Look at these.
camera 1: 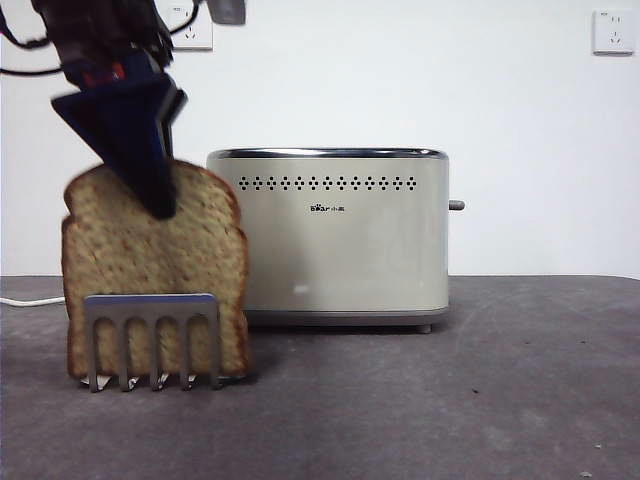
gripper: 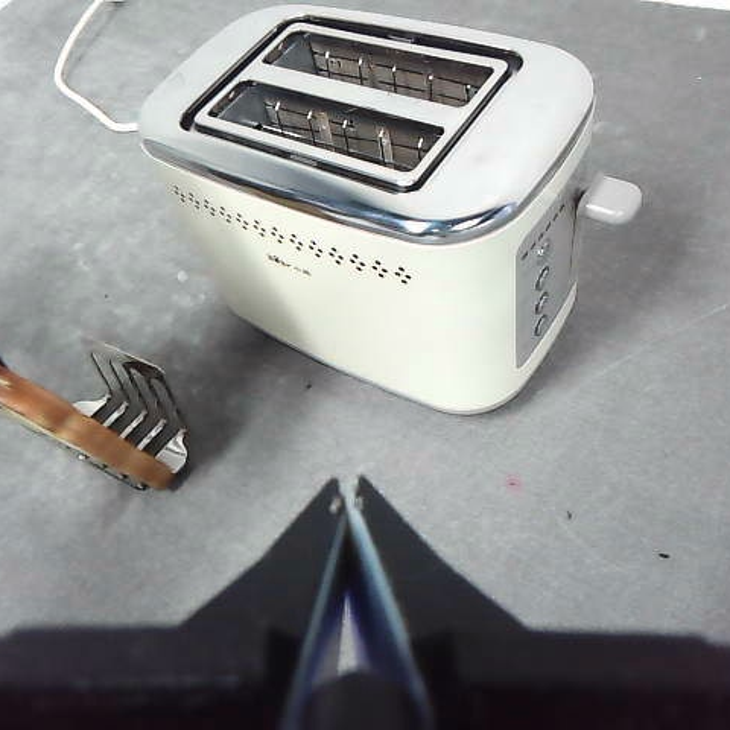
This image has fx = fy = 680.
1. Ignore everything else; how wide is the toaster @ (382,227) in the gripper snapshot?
Roughly 28.8 centimeters
